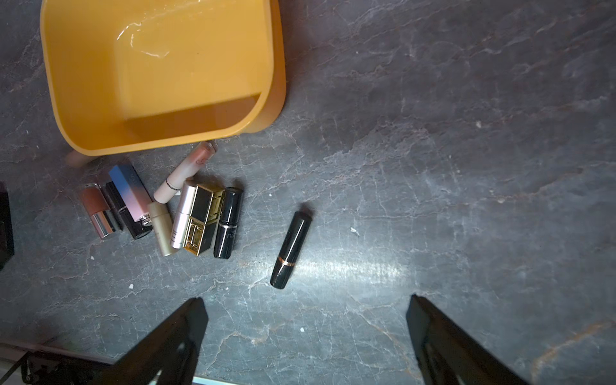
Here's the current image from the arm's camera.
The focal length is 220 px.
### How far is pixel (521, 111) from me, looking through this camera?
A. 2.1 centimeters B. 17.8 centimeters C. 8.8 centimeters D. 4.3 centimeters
B

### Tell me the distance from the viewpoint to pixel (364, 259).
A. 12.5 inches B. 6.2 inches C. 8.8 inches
C

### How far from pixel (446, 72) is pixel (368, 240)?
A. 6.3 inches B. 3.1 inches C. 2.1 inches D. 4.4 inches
A

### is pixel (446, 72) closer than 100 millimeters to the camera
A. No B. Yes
A

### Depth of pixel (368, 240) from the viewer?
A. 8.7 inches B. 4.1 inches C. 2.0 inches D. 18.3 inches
A

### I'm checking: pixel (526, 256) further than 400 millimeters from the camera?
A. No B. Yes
A

